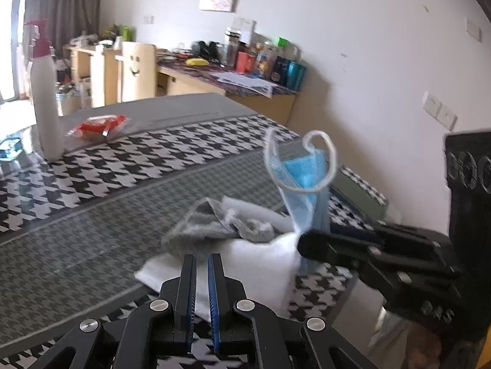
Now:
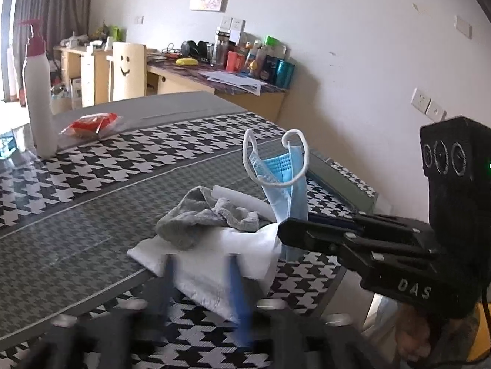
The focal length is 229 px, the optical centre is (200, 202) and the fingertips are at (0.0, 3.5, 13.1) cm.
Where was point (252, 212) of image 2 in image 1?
[264, 223]
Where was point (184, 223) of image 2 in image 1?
[193, 237]
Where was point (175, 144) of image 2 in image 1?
[184, 147]
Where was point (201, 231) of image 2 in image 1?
[211, 244]
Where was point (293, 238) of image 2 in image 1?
[313, 251]
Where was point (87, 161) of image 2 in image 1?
[95, 164]
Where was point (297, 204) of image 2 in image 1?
[318, 214]
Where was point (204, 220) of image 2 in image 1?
[213, 233]
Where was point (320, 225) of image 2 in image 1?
[343, 238]
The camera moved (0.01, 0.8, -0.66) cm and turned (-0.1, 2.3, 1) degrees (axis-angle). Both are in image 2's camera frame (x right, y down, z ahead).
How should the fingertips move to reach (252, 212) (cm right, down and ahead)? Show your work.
Match in image 1: (264, 223)
Lens distortion: small
Without the rotation = (264, 223) rotated by (0.1, -2.3, -1) degrees = (255, 221)
Disparity in y = 221 − 212 = 9 px, too small to triangulate
Depth by eye ≈ 20.6 cm
Right of the camera = (x − centre x) × depth / focal length = (252 − 200) × 20.6 / 229 = 4.7 cm
Down from the camera = (y − centre y) × depth / focal length = (212 − 202) × 20.6 / 229 = 0.9 cm
From the fingertips = (right, down, depth) − fingertips = (4.7, 0.9, 20.6) − (0.0, 3.5, 13.1) = (4.7, -2.6, 7.5) cm
Between the fingers? no
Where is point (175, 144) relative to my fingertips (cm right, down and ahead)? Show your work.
Match in image 1: (184, 147)
Lens distortion: small
Without the rotation = (184, 147) rotated by (0.1, -2.3, -1) degrees = (174, 147)
Disparity in y = 147 − 144 = 3 px, too small to triangulate
Depth by eye ≈ 34.6 cm
Right of the camera ≈ -3.9 cm
Down from the camera ≈ -9.0 cm
From the fingertips = (right, down, depth) − fingertips = (-3.9, -9.0, 34.6) − (0.0, 3.5, 13.1) = (-3.9, -12.5, 21.5) cm
Between the fingers? no
